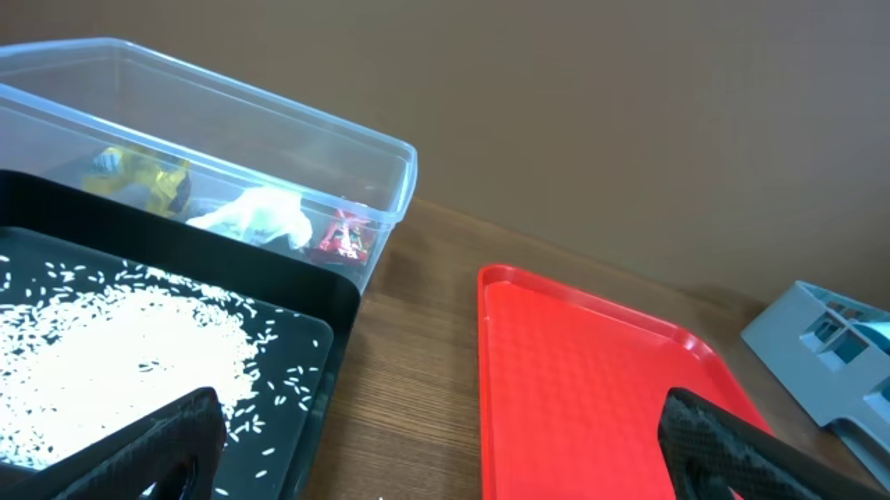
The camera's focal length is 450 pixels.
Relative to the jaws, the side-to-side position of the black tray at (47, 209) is 27 centimeters to the left.
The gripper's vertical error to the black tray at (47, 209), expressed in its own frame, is 4 centimeters down.
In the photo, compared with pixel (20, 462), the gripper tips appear higher.
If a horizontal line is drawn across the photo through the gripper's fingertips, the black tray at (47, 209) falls above it.
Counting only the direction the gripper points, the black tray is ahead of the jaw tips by 22 centimeters.
